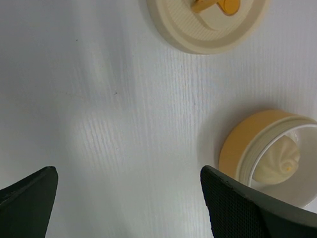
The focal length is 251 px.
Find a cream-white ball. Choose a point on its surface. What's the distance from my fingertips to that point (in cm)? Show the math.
Where the fingertips would meet: pixel (126, 172), depth ≈ 14.9 cm
Cream-white ball: pixel (278, 165), depth ≈ 26.4 cm
Ahead = object depth - fingertip depth = 26.4 - 14.9 = 11.5 cm
Right of the fingertips ≈ 16.3 cm
Down from the fingertips ≈ 0.8 cm
Total distance = √(ahead² + right² + down²) = √(11.5² + 16.3² + 0.8²) = 20.0 cm
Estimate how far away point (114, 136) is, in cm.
25.7
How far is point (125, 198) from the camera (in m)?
0.29
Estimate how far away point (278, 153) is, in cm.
26.1
